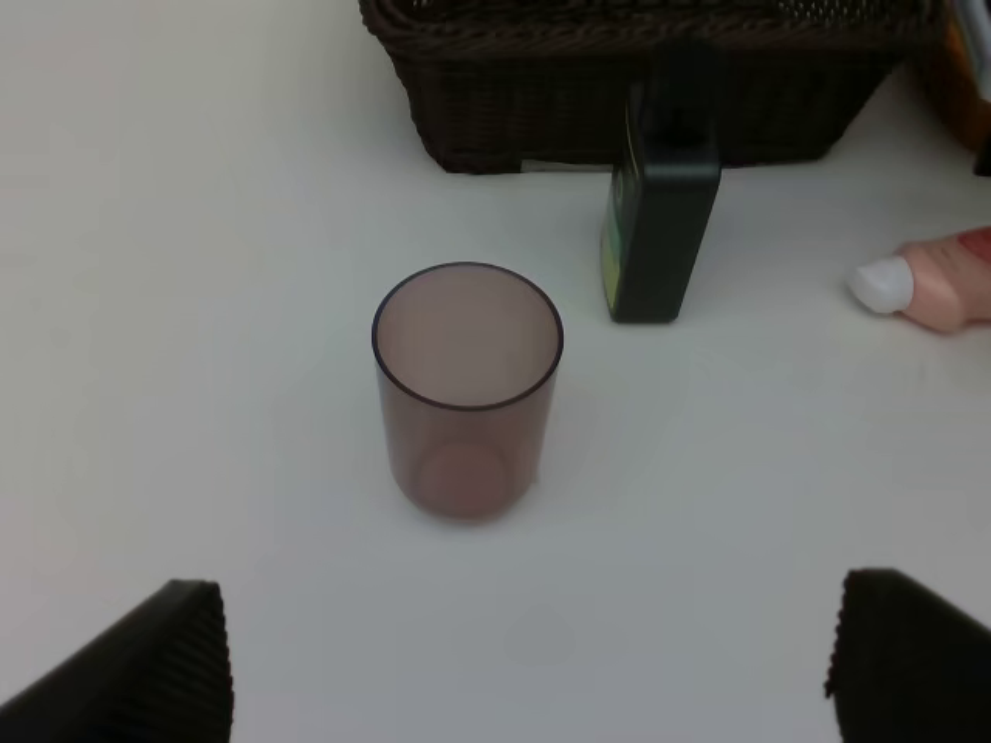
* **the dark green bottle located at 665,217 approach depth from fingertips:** 33.2 cm.
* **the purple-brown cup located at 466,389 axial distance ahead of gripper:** 27.7 cm.
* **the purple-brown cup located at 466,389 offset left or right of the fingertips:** Left by 1.8 cm.
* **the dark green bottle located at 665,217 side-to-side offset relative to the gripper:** Right by 7.4 cm.
